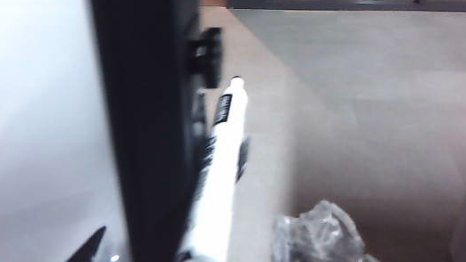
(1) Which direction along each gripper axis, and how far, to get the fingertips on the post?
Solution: Left by 24 mm, then up by 2 mm, then forward by 60 mm.
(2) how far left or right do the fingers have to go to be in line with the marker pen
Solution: Right by 3 mm.
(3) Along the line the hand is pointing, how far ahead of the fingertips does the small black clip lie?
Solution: 66 mm.
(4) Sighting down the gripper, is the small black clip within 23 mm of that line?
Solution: Yes.
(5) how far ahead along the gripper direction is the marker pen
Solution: 54 mm.
